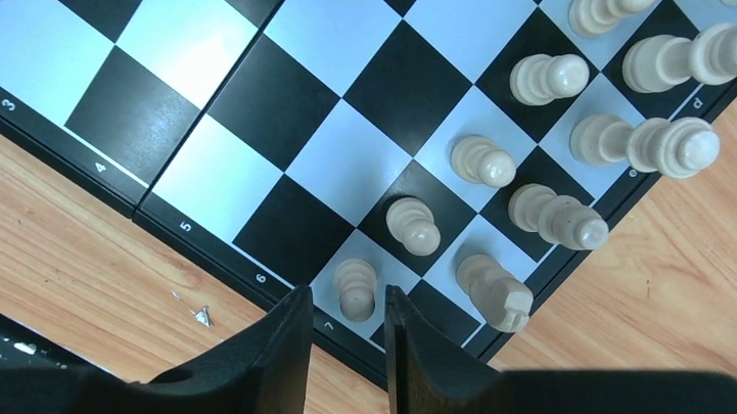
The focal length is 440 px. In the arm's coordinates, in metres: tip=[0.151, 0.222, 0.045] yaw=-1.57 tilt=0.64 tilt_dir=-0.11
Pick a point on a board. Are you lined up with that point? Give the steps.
Board: at (260, 145)
Spot straight below the gripper: (348, 297)
Offset right in the image ≈ -0.029 m
Offset up in the image ≈ 0.050 m
Image right, in the arm's axes = (cos(yaw), sin(yaw)) = (cos(-1.57), sin(-1.57)) = (0.001, -1.000)
Image up, in the arm's axes = (-sin(yaw), cos(yaw)) = (1.000, 0.001)
Move = offset right × image right + offset up × image up = -0.029 × (0.001, -1.000) + 0.050 × (1.000, 0.001) = (0.050, 0.029) m
New position = tip + move = (0.151, 0.222) + (0.050, 0.029) = (0.201, 0.251) m
Length of the move = √(0.050² + 0.029²) = 0.058 m
Lined up (within 0.02 m)? 0.058 ≥ 0.02, so no
